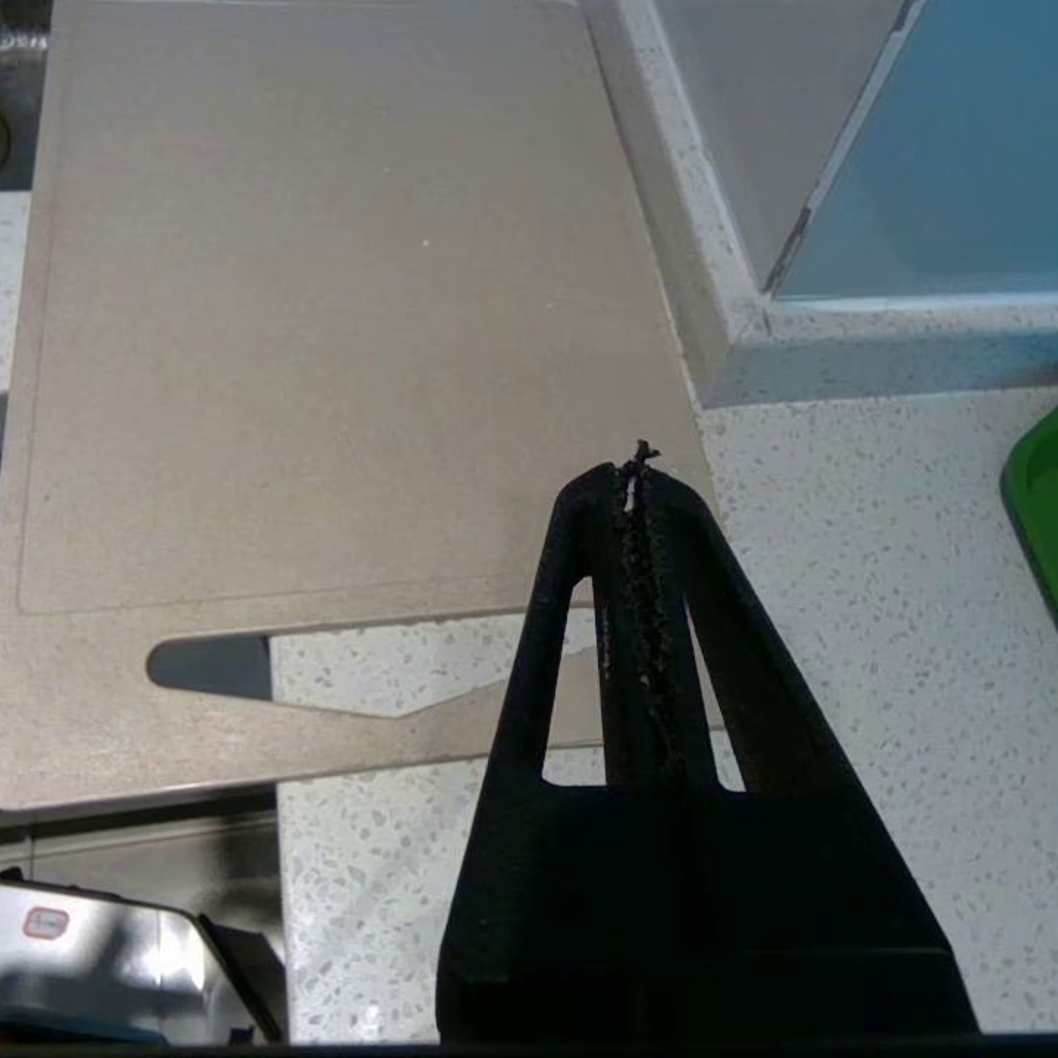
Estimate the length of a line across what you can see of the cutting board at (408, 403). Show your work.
True size ≈ 24.4 cm
Opposite edges: (9, 403), (688, 403)
Size in the image = 688 - 9 = 679 px
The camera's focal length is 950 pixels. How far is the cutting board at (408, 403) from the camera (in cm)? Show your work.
Depth = focal length × true size / size in the image = 950 × 24.4 / 679 = 34.1 cm
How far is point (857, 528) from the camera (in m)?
0.363
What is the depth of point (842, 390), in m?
0.384
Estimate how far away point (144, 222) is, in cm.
36.2
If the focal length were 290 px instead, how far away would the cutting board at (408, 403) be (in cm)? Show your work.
Depth = focal length × true size / size in the image = 290 × 24.4 / 679 = 10.4 cm
